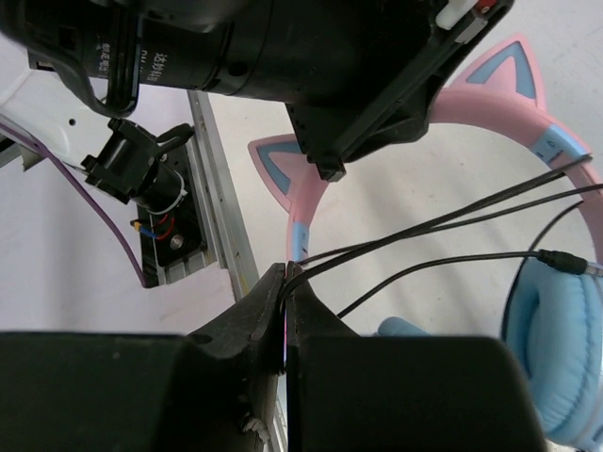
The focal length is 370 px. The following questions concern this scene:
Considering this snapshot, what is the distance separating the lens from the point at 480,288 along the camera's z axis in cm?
32.4

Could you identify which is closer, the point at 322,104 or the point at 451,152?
the point at 322,104

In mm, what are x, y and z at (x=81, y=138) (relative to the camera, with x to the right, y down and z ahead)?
(-212, -89, 351)

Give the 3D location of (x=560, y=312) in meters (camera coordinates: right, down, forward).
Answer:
(0.121, 0.038, 0.171)

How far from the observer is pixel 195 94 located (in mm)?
604

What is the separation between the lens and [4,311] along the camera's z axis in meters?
0.568

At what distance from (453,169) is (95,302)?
1.578 ft

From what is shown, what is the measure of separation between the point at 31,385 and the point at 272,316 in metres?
0.063

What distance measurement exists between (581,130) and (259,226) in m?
0.340

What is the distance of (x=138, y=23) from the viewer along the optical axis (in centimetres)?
9.1

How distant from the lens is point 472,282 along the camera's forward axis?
1.078 feet

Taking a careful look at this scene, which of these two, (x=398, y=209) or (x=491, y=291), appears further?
(x=398, y=209)

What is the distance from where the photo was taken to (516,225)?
1.090ft

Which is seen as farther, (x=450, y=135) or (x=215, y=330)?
(x=450, y=135)

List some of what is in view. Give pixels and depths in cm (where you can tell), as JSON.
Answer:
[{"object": "ear cup", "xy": [551, 349], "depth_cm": 16.7}, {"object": "headband", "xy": [490, 99], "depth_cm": 20.4}, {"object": "black cord", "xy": [443, 220]}]

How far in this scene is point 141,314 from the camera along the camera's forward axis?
459mm

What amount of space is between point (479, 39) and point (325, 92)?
2.34 inches

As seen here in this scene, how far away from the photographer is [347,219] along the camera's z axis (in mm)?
400
